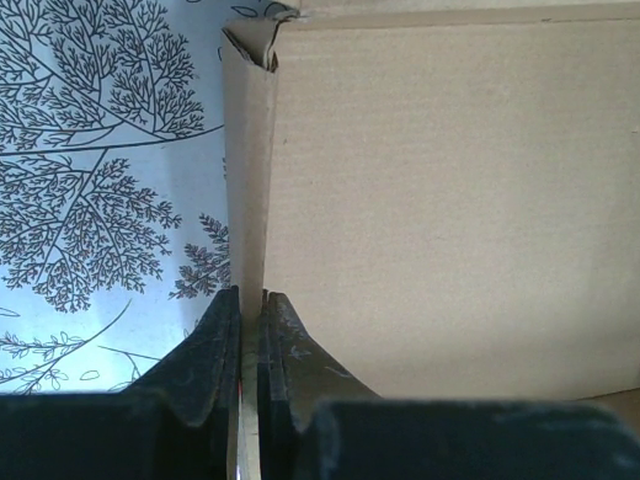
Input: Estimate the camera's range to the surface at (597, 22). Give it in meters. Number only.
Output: 0.183
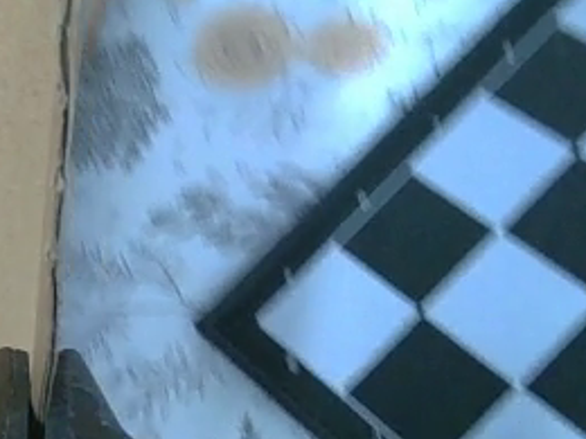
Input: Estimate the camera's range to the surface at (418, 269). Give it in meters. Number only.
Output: 0.326
